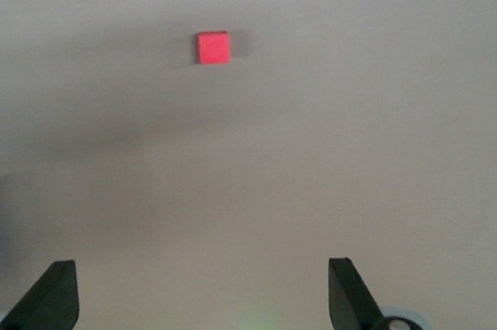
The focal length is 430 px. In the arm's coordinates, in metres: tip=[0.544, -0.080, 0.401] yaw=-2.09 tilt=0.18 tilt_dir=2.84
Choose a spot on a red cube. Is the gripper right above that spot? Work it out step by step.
Red cube: at (213, 43)
Where the gripper would land: (207, 66)
Offset right in the image ≈ 0.009 m
Offset up in the image ≈ 0.031 m
Image right, in the arm's axes = (cos(yaw), sin(yaw)) = (cos(-2.09), sin(-2.09)) = (-0.496, -0.868)
Image up, in the arm's axes = (-sin(yaw), cos(yaw)) = (0.868, -0.496)
Move = offset right × image right + offset up × image up = 0.009 × (-0.496, -0.868) + 0.031 × (0.868, -0.496) = (0.022, -0.023) m
New position = tip + move = (0.544, -0.080) + (0.022, -0.023) = (0.566, -0.103) m
Distance to move = √(0.022² + (-0.023)²) = 0.032 m
Lined up (within 0.02 m)? 0.032 ≥ 0.02, so no
